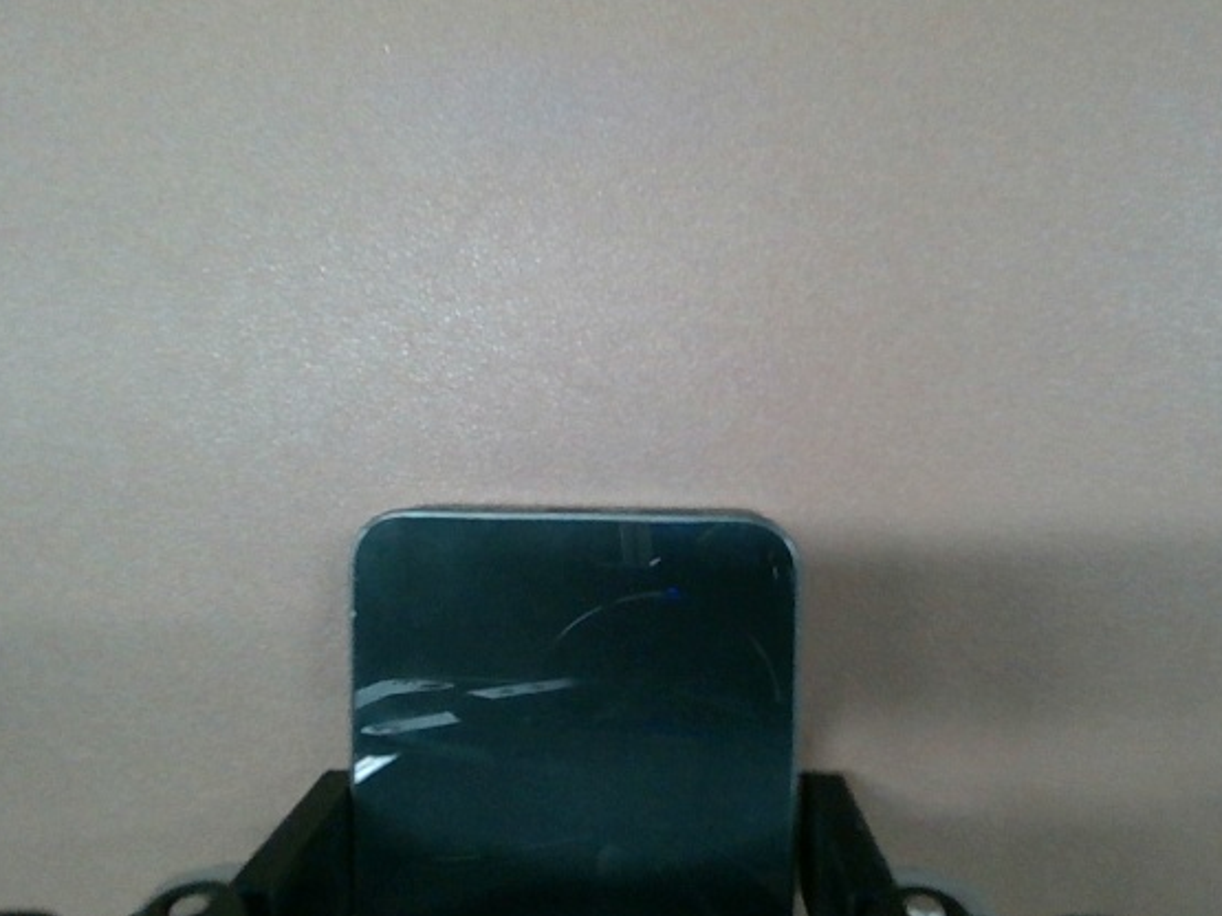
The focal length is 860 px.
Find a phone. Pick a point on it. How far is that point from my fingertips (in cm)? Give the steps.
Where the fingertips would meet: pixel (592, 804), depth ≈ 16.4 cm
Phone: pixel (571, 716), depth ≈ 14.0 cm
Ahead = object depth - fingertip depth = 14.0 - 16.4 = -2.4 cm
Right of the fingertips ≈ -0.2 cm
Down from the fingertips ≈ -2.3 cm
Distance = √(ahead² + right² + down²) = √((-2.4)² + (-0.2)² + (-2.3)²) = 3.3 cm
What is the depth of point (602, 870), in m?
0.14
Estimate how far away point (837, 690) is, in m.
0.15
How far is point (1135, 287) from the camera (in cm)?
14.6
